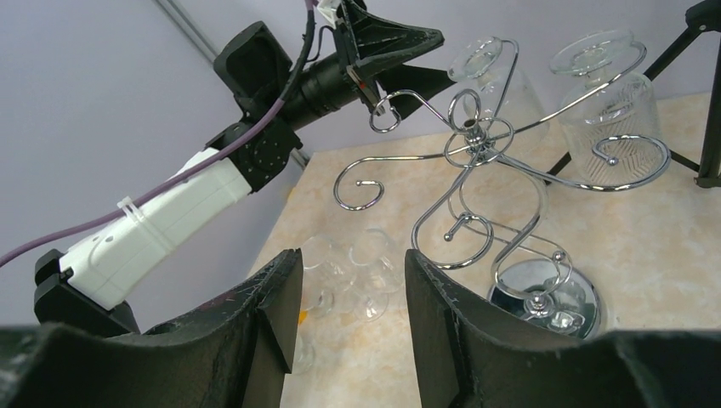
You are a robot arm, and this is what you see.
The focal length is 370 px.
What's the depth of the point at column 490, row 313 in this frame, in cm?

Close to 8.4 cm.

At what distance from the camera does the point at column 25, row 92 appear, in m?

Approximately 0.600 m.

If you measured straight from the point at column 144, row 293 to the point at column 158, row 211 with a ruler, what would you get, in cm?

My estimate is 50.1 cm.

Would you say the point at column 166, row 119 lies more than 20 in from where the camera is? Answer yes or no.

yes

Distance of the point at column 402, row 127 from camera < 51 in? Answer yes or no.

yes

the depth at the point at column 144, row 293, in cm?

Around 74.6 cm.

